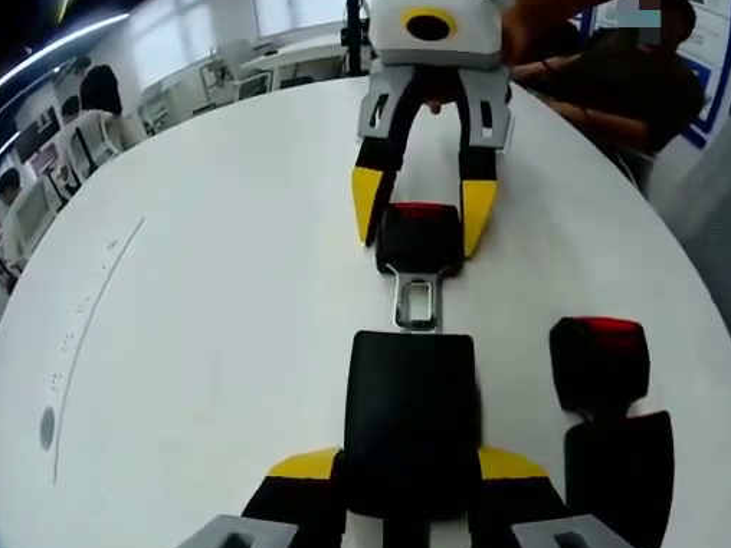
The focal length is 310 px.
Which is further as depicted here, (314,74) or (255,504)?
(314,74)

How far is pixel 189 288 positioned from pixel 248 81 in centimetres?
193.8

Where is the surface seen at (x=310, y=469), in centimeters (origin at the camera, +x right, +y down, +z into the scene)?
(-2.0, 6.2, 8.2)

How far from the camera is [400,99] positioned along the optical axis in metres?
0.177

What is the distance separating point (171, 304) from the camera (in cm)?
19.2

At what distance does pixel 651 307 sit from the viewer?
13.8 centimetres

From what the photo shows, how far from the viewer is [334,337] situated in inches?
6.23

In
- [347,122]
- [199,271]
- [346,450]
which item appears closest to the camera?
[346,450]

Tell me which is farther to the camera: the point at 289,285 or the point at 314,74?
the point at 314,74

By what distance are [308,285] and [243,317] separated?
4.5 centimetres

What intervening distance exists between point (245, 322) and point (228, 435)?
0.221 feet

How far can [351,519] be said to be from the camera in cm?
9.7

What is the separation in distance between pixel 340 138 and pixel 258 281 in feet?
0.679

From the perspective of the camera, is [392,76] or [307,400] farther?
[392,76]

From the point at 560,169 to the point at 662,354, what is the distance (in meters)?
0.207

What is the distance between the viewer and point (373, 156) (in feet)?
0.604

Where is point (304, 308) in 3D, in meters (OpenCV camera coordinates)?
(-0.036, 0.019, 0.173)

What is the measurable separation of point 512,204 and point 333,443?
0.677ft

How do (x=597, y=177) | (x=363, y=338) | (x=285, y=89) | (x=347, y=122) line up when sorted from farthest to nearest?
(x=285, y=89) > (x=347, y=122) > (x=597, y=177) > (x=363, y=338)

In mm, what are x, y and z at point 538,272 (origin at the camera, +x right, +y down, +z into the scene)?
(107, -3, 168)

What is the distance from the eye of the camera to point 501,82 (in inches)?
6.06

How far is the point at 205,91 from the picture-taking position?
291.6cm

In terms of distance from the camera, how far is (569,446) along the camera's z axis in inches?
3.66
